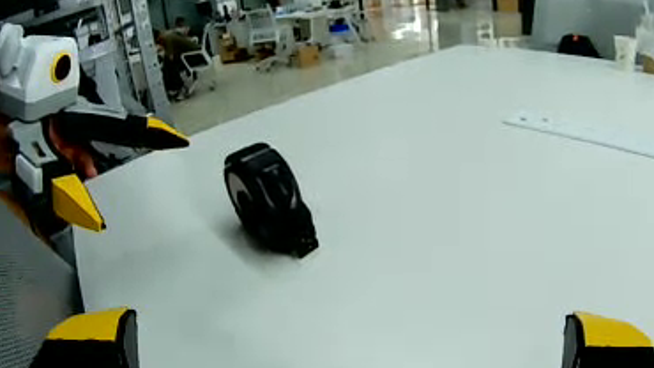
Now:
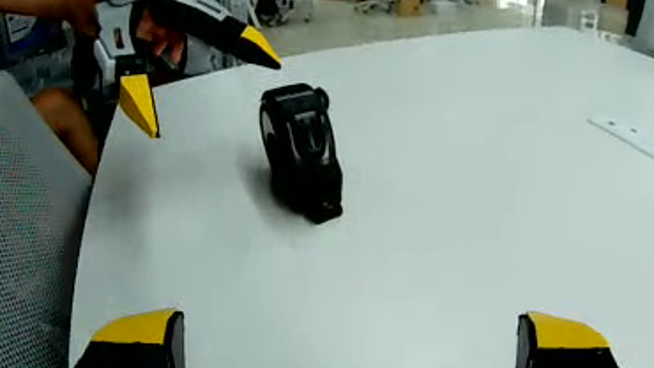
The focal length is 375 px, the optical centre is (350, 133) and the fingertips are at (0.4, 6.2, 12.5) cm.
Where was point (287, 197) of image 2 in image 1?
[268, 241]
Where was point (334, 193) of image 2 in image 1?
[308, 229]
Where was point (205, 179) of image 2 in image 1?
[184, 243]
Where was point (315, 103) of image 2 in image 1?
[275, 157]
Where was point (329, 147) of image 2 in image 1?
[295, 192]
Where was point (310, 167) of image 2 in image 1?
[283, 211]
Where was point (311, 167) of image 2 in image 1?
[285, 211]
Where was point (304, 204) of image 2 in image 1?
[285, 244]
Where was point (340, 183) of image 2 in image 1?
[310, 220]
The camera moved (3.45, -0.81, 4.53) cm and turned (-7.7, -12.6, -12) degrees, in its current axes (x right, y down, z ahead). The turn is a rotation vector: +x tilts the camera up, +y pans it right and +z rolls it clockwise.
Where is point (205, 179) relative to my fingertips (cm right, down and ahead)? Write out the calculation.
Same point in image 1: (184, 243)
Lens distortion: too large to triangulate
Estimated depth: about 33.3 cm
Right of the camera: about -13.7 cm
Down from the camera: about 4.3 cm
From the fingertips = (right, down, depth) - fingertips = (-13.7, 4.3, 33.3) - (0.4, 6.2, 12.5) = (-14.1, -1.9, 20.8) cm
Between the fingers? no
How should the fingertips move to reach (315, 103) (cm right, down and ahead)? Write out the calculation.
Same point in image 1: (275, 157)
Lens distortion: small
Corrected for the turn = (275, 157) rotated by (7.7, 12.6, 12) degrees = (360, 99)
Parallax in x = 360 - 315 = 45 px
Pixels from centre = 360 - 350 = 10 px
Depth = (focal length * move right - pixels from centre * move ahead) / parallax = (375 * 3.45 - 10 * 4.53) / 45 = (1293.75 - 45.3) / 45 = 1248.45 / 45 = 27.7 cm
Right of the camera = (x - centre x) * depth / focal length = (315 - 350) * 27.7 / 375 = -2.6 cm
Down from the camera = (y - centre y) * depth / focal length = (103 - 133) * 27.7 / 375 = -2.2 cm
From the fingertips = (right, down, depth) - fingertips = (-2.6, -2.2, 27.7) - (0.4, 6.2, 12.5) = (-3.0, -8.4, 15.2) cm
Between the fingers? no
